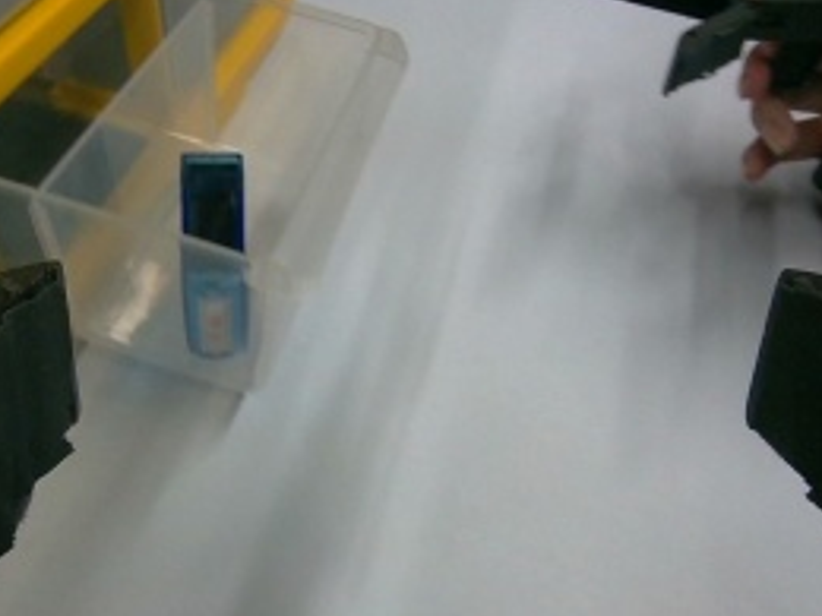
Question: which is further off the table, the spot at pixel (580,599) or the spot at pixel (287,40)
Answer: Of the spot at pixel (580,599) and the spot at pixel (287,40), the spot at pixel (287,40) is higher.

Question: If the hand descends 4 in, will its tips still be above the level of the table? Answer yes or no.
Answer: yes

